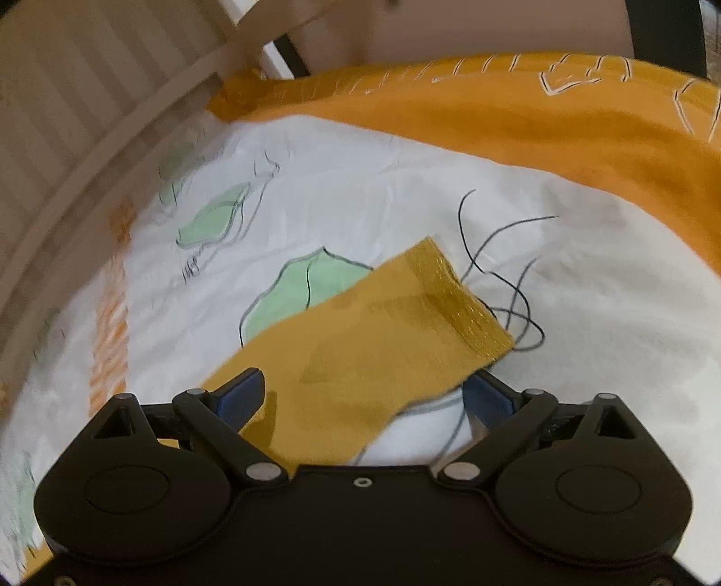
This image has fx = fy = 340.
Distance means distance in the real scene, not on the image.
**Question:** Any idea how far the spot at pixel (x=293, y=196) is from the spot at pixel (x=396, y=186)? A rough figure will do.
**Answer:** 10 cm

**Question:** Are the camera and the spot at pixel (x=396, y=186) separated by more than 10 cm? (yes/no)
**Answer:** yes

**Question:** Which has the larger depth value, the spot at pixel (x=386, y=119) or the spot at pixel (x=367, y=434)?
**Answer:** the spot at pixel (x=386, y=119)

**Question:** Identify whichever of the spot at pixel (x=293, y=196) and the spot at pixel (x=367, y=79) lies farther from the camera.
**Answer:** the spot at pixel (x=367, y=79)

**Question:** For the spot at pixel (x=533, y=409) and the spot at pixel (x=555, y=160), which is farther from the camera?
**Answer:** the spot at pixel (x=555, y=160)

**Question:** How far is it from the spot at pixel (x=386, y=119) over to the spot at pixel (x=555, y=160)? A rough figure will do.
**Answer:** 14 cm

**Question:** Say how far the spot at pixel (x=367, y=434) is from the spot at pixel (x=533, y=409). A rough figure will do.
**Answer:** 7 cm

